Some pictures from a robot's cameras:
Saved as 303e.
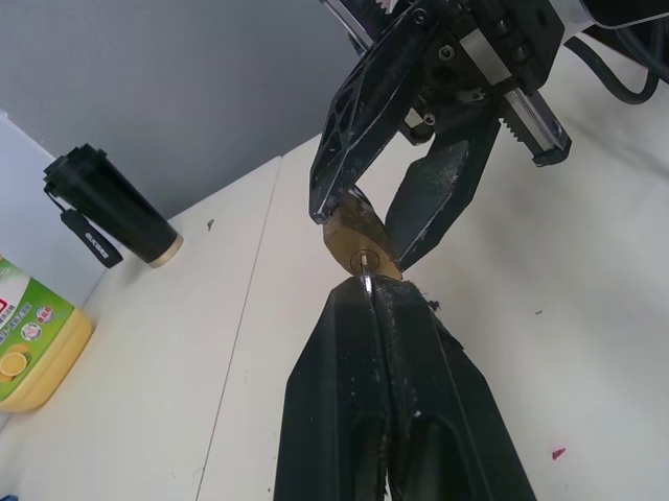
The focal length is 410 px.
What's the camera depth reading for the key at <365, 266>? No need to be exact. 105 mm.
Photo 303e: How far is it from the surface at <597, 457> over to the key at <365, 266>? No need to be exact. 151 mm.
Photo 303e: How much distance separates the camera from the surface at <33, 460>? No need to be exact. 427 mm.
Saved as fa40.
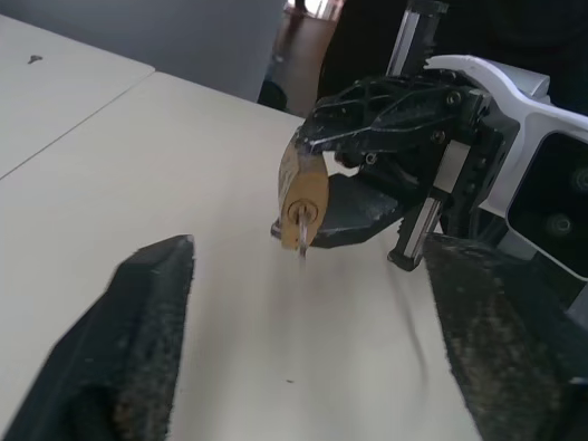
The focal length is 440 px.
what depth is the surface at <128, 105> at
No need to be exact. 492 mm.
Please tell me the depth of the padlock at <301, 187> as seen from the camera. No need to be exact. 111 mm.
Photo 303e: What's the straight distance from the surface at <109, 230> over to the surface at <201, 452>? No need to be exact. 411 mm.
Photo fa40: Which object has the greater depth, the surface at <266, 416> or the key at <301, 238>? The surface at <266, 416>.
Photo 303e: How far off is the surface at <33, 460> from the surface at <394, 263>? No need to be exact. 505 mm.
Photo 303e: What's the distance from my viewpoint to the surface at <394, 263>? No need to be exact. 110 mm.
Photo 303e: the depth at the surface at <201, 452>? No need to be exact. 301 mm.
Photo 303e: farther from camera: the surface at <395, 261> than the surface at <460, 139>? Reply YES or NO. NO.
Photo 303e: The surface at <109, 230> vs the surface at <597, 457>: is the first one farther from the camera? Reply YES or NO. YES.
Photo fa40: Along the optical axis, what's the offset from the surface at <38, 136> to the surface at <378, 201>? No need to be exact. -211 mm.
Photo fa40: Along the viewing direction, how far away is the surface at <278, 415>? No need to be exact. 235 mm.
